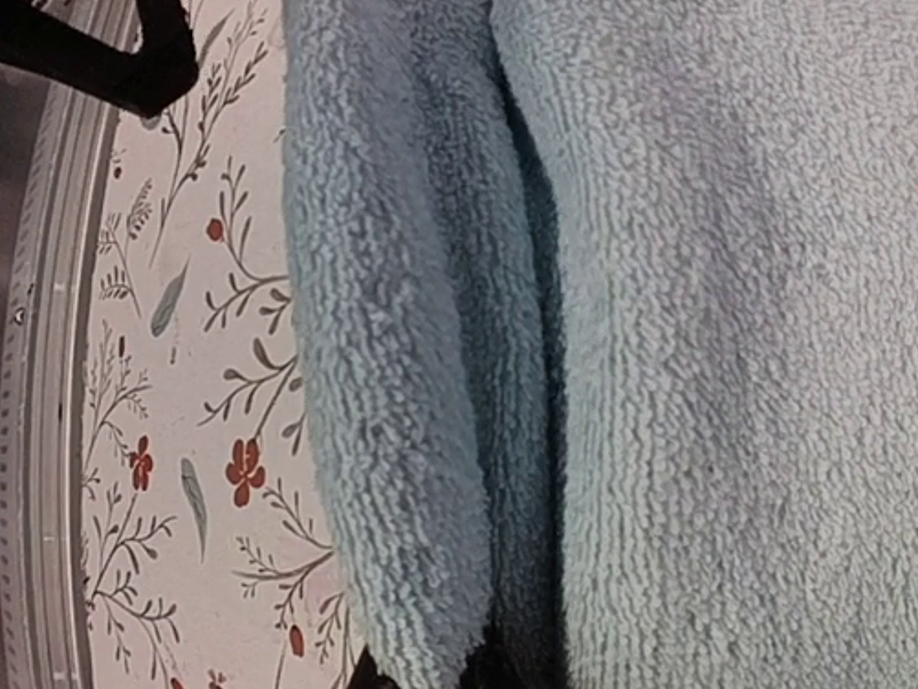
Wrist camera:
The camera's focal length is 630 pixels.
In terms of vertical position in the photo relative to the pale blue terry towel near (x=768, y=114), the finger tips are further down.
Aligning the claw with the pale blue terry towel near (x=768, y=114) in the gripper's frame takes 0.052 m to the right and 0.081 m up.
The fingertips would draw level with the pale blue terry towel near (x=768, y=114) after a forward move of 0.027 m.
